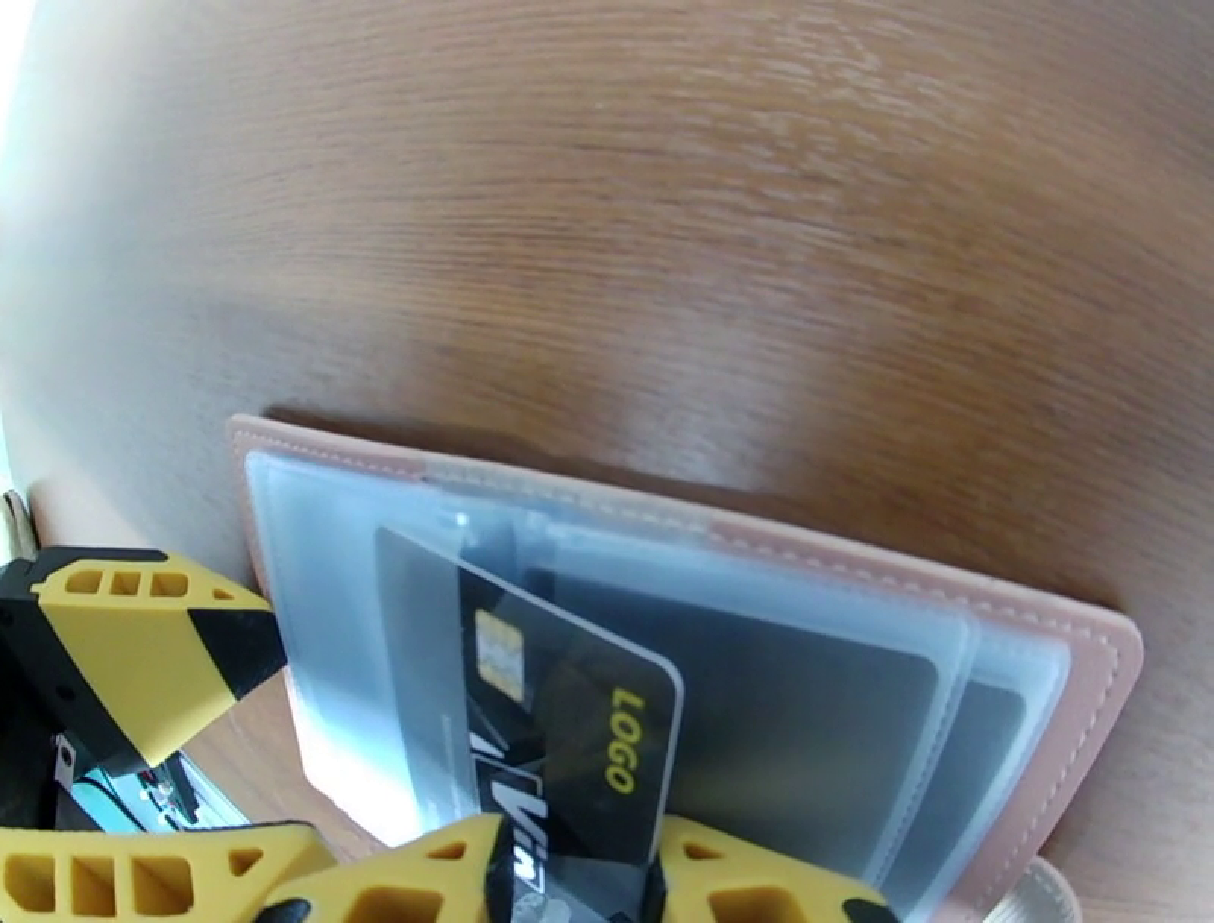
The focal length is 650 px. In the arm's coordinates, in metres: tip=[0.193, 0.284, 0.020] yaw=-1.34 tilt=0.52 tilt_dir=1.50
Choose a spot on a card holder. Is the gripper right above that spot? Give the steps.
Card holder: pixel (896, 718)
Going straight down, the gripper lands at: (609, 822)
Offset right in the image ≈ 0.037 m
Offset up in the image ≈ 0.026 m
Image right, in the arm's axes = (cos(yaw), sin(yaw)) = (cos(-1.34), sin(-1.34)) = (0.229, -0.973)
Image up, in the arm's axes = (-sin(yaw), cos(yaw)) = (0.973, 0.229)
Move = offset right × image right + offset up × image up = 0.037 × (0.229, -0.973) + 0.026 × (0.973, 0.229) = (0.034, -0.030) m
Goal = tip + move = (0.193, 0.284) + (0.034, -0.030) = (0.227, 0.254) m
Length of the move = √(0.034² + (-0.030)²) = 0.045 m
Lined up (within 0.02 m)? 0.045 ≥ 0.02, so no
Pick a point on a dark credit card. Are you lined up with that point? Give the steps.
Dark credit card: pixel (575, 709)
Going straight down, the gripper lands at: (609, 822)
Offset right in the image ≈ -0.003 m
Offset up in the image ≈ 0.024 m
Image right, in the arm's axes = (cos(yaw), sin(yaw)) = (cos(-1.34), sin(-1.34)) = (0.229, -0.973)
Image up, in the arm's axes = (-sin(yaw), cos(yaw)) = (0.973, 0.229)
Move = offset right × image right + offset up × image up = -0.003 × (0.229, -0.973) + 0.024 × (0.973, 0.229) = (0.023, 0.008) m
Goal = tip + move = (0.193, 0.284) + (0.023, 0.008) = (0.216, 0.292) m
Length of the move = √(0.023² + 0.008²) = 0.024 m
Lined up (within 0.02 m)? 0.024 ≥ 0.02, so no
